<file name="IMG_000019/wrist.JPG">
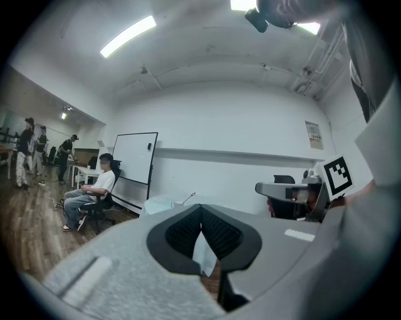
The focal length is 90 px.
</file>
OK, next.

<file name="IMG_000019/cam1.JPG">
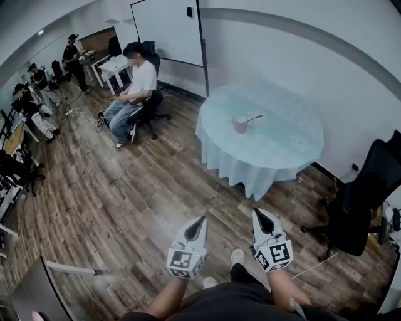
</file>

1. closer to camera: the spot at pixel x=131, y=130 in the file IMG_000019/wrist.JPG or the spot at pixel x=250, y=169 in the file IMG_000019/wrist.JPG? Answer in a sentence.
Comparing how far the spot at pixel x=131, y=130 in the file IMG_000019/wrist.JPG and the spot at pixel x=250, y=169 in the file IMG_000019/wrist.JPG are from the camera, the nearer is the spot at pixel x=250, y=169 in the file IMG_000019/wrist.JPG.
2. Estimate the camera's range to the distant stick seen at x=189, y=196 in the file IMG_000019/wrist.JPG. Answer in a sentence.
The range from the camera to the distant stick seen at x=189, y=196 in the file IMG_000019/wrist.JPG is 1.30m.
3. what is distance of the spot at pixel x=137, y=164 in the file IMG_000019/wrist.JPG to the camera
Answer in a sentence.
The spot at pixel x=137, y=164 in the file IMG_000019/wrist.JPG appears at a camera distance of 1.51m.
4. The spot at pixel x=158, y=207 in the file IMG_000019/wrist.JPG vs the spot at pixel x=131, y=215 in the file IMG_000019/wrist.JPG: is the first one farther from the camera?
no
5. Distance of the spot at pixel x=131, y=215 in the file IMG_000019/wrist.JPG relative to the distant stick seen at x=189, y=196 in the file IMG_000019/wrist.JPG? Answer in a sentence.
Going straight from the distant stick seen at x=189, y=196 in the file IMG_000019/wrist.JPG to the spot at pixel x=131, y=215 in the file IMG_000019/wrist.JPG covers 1.58m.
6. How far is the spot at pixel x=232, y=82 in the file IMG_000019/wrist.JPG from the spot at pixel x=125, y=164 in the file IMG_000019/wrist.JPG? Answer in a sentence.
Going straight from the spot at pixel x=232, y=82 in the file IMG_000019/wrist.JPG to the spot at pixel x=125, y=164 in the file IMG_000019/wrist.JPG covers 2.83m.
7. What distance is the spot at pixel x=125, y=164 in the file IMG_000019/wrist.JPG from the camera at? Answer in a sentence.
The camera is separated from the spot at pixel x=125, y=164 in the file IMG_000019/wrist.JPG by 1.58m.
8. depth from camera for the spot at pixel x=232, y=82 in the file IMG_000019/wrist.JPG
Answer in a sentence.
The distance from the camera to the spot at pixel x=232, y=82 in the file IMG_000019/wrist.JPG is 1.69m.
